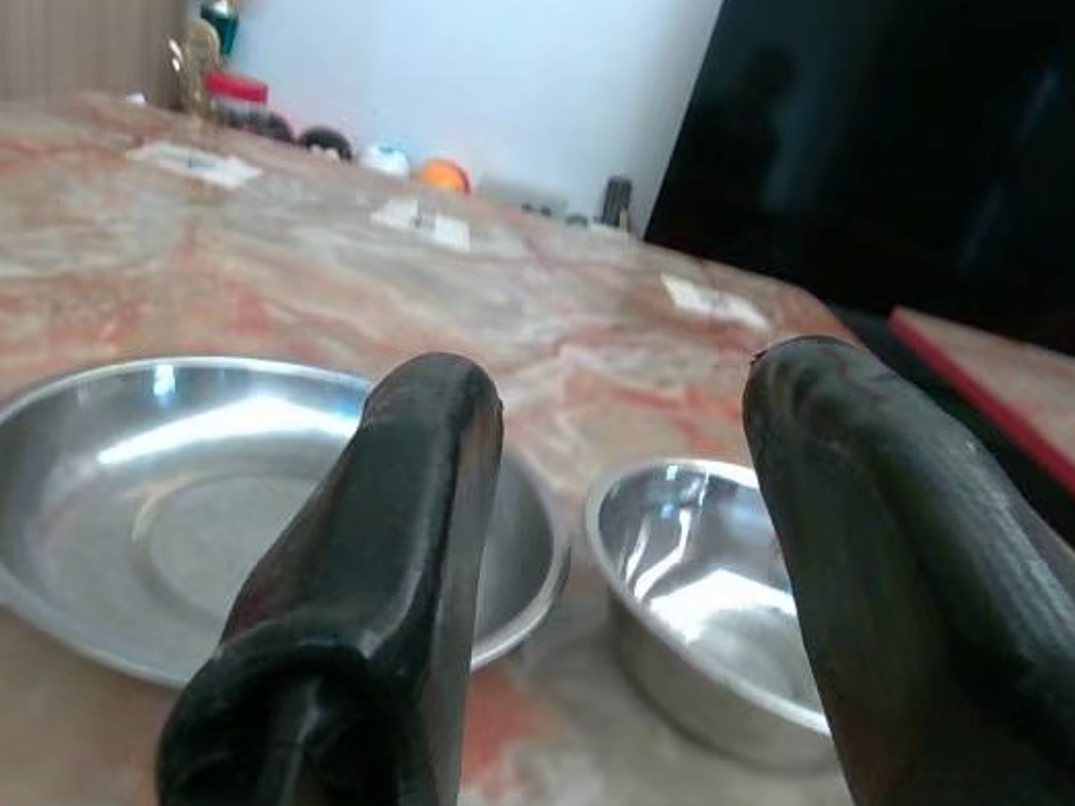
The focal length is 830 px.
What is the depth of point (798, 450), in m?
0.08
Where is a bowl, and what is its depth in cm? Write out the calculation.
Location: (682, 541)
Endpoints: (662, 461), (742, 757)
Size in pixels = √((742 − 662)² + (757 − 461)²) = 307 px
True size ≈ 10.4 cm
Depth = focal length × true size / size in pixels = 830 × 10.4 / 307 = 28.1 cm
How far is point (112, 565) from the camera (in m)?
0.24
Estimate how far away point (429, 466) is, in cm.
6.8
